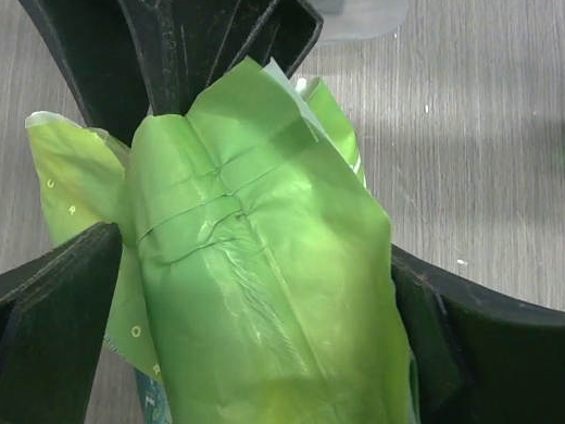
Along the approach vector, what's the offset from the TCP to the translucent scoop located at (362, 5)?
26.8 cm.

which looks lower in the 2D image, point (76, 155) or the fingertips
The fingertips.

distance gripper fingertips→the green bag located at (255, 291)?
4.1 cm.

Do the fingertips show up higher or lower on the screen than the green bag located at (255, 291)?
Higher.

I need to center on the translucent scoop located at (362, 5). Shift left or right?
Right.

